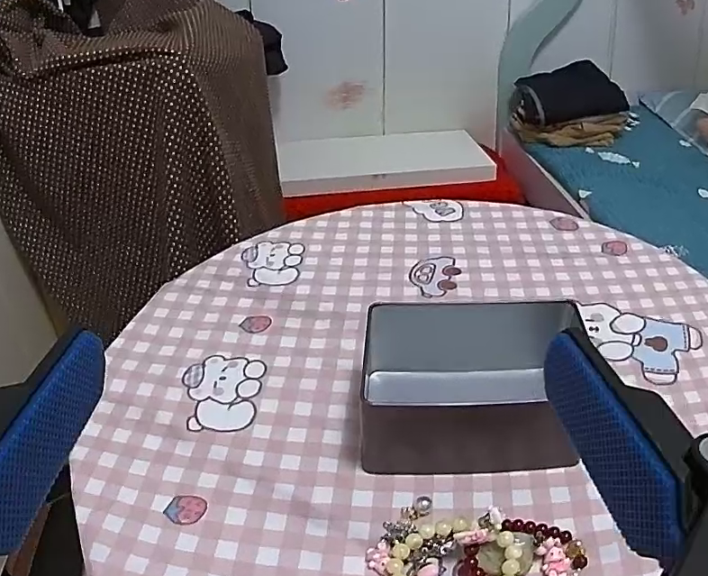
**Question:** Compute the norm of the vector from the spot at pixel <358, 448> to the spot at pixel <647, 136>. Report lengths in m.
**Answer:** 1.542 m

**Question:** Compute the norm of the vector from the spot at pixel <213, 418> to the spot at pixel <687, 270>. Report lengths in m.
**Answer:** 0.460 m

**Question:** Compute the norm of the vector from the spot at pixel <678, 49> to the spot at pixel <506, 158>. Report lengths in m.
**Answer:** 0.795 m

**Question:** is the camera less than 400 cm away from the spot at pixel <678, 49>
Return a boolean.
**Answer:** true

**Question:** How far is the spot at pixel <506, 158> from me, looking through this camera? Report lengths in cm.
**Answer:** 165.7 cm

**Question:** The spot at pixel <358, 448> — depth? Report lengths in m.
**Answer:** 0.359 m

